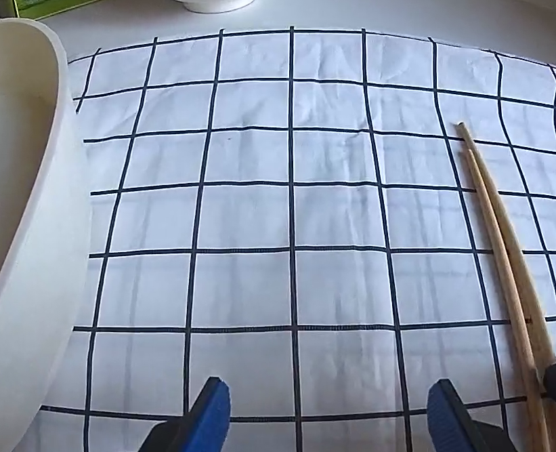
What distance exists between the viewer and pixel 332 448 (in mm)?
151

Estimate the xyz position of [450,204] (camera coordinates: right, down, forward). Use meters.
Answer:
(0.093, -0.013, 0.213)

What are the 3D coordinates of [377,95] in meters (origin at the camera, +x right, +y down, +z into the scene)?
(0.061, -0.085, 0.252)

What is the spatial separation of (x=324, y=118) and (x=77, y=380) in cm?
19.5

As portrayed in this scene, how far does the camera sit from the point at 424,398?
0.528 feet

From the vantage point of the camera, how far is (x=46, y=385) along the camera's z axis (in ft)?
0.499

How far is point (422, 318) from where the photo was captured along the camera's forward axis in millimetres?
180

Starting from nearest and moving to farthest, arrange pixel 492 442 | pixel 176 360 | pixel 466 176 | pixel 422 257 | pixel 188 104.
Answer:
pixel 492 442, pixel 176 360, pixel 422 257, pixel 466 176, pixel 188 104

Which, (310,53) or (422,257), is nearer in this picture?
(422,257)

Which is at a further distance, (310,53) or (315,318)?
(310,53)

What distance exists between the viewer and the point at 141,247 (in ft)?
0.660

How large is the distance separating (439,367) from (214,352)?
10.1 cm

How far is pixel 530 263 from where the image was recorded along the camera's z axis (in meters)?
0.194

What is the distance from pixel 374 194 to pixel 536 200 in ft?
0.341

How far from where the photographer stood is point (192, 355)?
17.2 centimetres

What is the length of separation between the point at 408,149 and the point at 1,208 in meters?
0.232

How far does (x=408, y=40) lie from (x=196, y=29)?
0.167m

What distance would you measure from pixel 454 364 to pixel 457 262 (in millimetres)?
53

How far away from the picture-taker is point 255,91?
25.1 centimetres

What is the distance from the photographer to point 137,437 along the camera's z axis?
154 mm

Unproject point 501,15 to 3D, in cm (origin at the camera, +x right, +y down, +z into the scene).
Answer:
(21.8, -22.7, 34.3)

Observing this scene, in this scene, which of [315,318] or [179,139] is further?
[179,139]

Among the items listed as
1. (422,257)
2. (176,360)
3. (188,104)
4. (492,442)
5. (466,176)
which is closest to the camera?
(492,442)
